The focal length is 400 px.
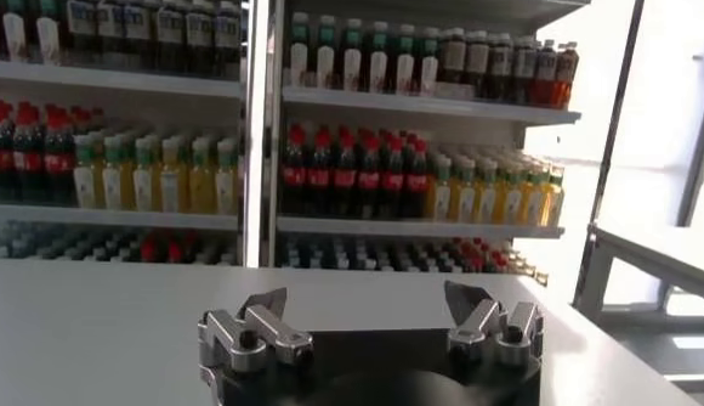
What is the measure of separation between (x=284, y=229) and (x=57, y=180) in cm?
61.0

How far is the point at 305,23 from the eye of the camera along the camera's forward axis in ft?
3.58

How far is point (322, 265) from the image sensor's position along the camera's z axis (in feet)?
4.08

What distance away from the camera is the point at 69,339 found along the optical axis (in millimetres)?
406

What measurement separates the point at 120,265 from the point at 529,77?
113.8cm

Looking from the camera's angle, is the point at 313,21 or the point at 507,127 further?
the point at 507,127

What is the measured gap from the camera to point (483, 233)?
1.19 metres

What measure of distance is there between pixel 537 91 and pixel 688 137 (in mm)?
1269

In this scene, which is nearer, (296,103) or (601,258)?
(601,258)

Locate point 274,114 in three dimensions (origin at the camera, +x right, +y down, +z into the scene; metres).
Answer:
(-0.196, -0.224, 1.031)

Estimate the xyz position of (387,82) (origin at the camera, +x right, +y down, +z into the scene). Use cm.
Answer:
(10.3, -34.7, 115.9)

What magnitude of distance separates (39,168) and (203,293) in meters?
0.85

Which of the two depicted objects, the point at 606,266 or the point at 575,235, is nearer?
the point at 606,266

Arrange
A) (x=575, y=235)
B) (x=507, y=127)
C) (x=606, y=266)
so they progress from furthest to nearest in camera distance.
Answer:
(x=575, y=235) > (x=507, y=127) > (x=606, y=266)

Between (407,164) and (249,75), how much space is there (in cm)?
49.3

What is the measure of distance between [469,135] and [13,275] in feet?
4.52

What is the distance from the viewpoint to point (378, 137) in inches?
50.03

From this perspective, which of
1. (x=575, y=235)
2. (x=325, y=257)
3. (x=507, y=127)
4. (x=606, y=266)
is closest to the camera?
(x=606, y=266)

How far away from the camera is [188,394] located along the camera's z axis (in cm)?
34.5

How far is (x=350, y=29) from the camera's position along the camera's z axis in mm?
1112

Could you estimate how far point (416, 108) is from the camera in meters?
1.12

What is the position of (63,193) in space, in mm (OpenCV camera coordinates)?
(-775, -24, 1085)

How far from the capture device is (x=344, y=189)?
115.5 cm
